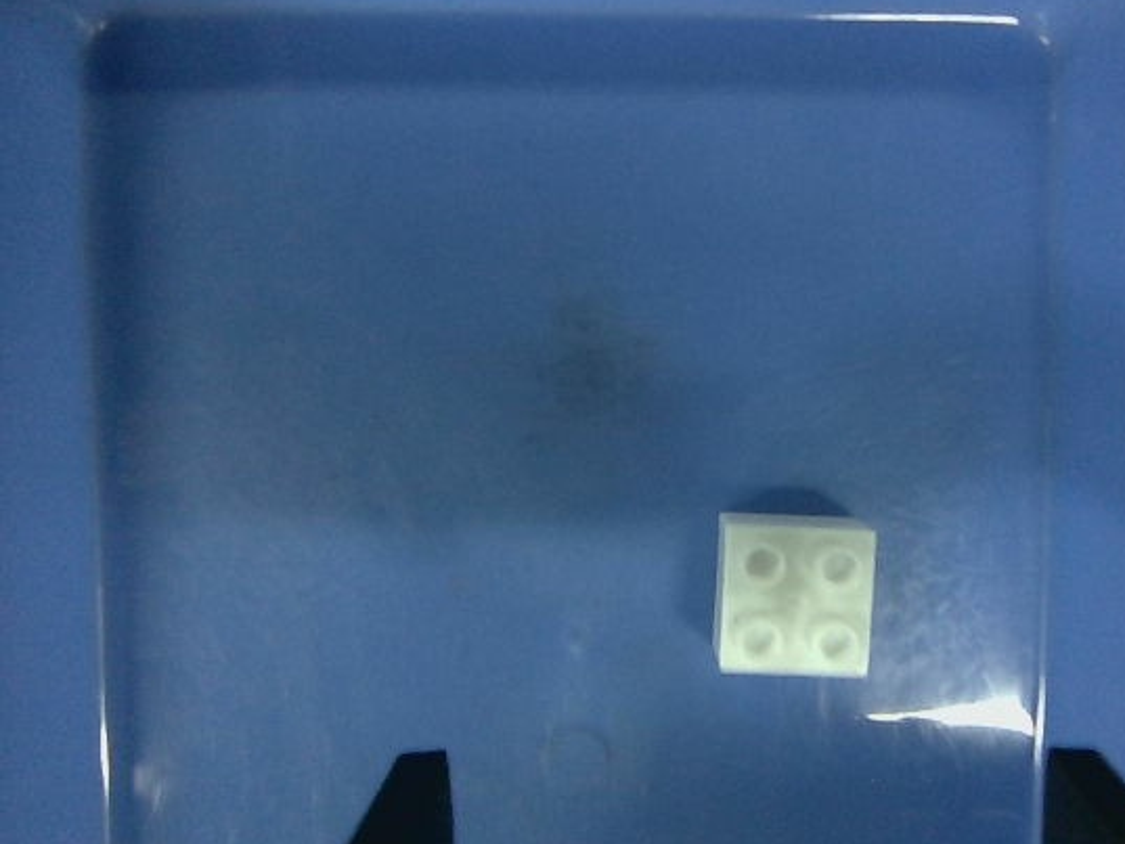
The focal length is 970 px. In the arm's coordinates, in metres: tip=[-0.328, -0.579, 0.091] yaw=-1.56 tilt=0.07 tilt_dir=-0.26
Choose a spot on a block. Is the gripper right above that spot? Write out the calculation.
Block: at (792, 572)
Spot straight below the gripper: (721, 637)
Error right in the image ≈ 0.017 m
Error up in the image ≈ 0.016 m
Image right, in the arm's axes = (cos(yaw), sin(yaw)) = (cos(-1.56), sin(-1.56)) = (0.011, -1.000)
Image up, in the arm's axes = (-sin(yaw), cos(yaw)) = (1.000, 0.011)
Move = error right × image right + error up × image up = 0.017 × (0.011, -1.000) + 0.016 × (1.000, 0.011) = (0.016, -0.017) m
Target = tip + move = (-0.328, -0.579) + (0.016, -0.017) = (-0.312, -0.596) m
Length of the move = √(0.016² + (-0.017)²) = 0.023 m
Lined up (within 0.02 m)? 0.023 ≥ 0.02, so no
